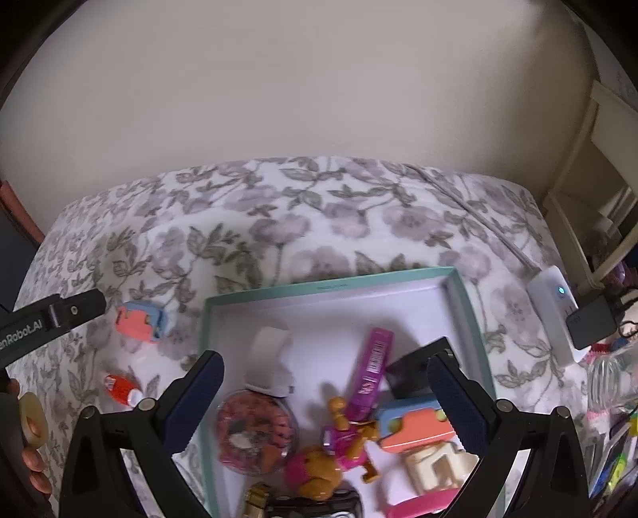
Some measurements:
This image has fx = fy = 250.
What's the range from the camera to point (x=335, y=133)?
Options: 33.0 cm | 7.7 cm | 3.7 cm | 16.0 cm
33.0 cm
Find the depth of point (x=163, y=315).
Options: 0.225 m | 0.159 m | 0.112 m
0.225 m
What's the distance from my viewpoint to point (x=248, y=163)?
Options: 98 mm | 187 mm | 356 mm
356 mm
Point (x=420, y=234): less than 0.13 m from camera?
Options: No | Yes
No
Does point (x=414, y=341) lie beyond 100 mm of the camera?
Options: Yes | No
Yes
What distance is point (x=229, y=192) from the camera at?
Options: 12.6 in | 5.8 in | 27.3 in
12.6 in
